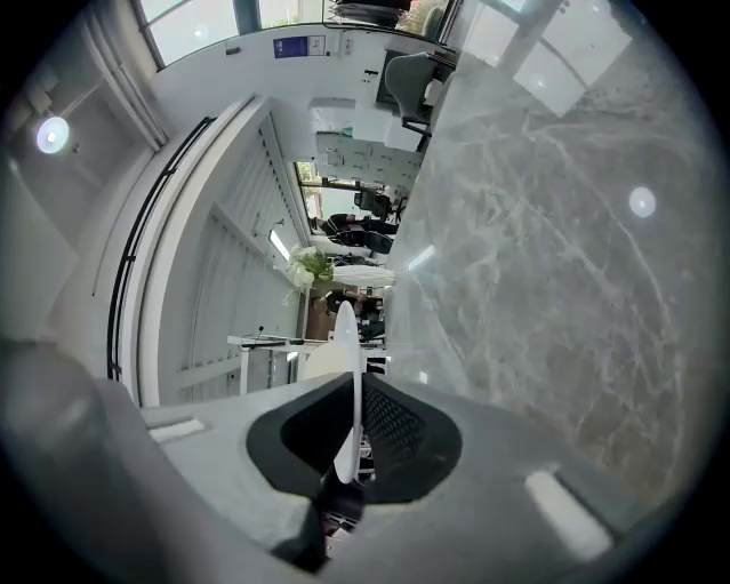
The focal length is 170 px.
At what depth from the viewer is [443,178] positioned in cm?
29.0

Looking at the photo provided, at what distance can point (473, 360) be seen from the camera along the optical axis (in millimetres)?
194

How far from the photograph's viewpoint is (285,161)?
2736 mm

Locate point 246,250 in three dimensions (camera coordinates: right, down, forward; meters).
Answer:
(-2.001, -0.694, 2.523)

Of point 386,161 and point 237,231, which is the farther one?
point 386,161

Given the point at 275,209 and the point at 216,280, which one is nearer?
the point at 216,280

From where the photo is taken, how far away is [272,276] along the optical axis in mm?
3705

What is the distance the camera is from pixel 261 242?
2867 mm

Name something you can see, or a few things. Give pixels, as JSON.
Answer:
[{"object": "plate", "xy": [347, 342]}]

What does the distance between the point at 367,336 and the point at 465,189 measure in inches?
50.56

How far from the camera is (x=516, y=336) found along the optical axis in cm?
13.7

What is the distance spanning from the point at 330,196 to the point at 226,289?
3.17 metres

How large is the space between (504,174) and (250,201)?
334.2cm

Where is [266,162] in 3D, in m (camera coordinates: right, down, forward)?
(-1.839, -2.434, 2.521)

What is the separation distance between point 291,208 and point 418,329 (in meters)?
4.83

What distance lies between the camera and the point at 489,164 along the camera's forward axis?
168mm

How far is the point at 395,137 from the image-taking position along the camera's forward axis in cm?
194.6

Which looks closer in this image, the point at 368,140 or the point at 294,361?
the point at 368,140
